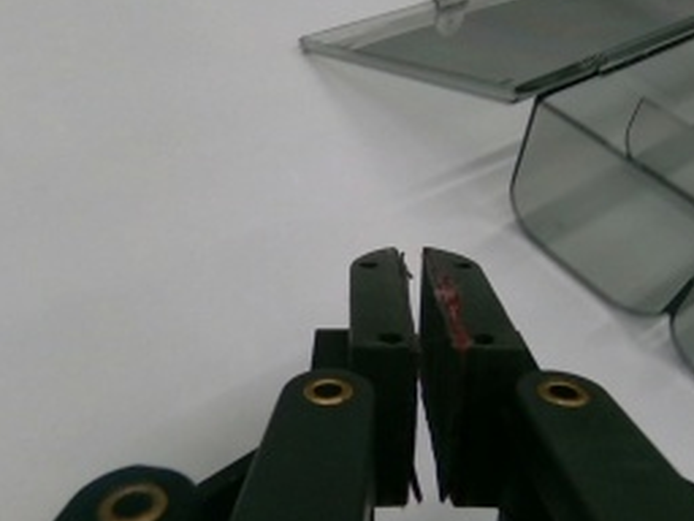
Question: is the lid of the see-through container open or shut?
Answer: the lid is open.

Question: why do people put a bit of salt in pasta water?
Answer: it seasons the pasta while it cooks.

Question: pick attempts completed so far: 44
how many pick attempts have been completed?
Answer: 44 pick attempts

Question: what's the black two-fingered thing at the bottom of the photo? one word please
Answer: gripper

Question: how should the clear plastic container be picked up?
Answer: gently by its body, not the lid

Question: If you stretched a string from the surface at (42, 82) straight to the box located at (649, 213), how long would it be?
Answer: It comes to 22.1 cm.

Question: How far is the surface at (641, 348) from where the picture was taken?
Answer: It's about 16.4 cm away.

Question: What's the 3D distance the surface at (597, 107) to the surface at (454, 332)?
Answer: About 14.2 cm apart.

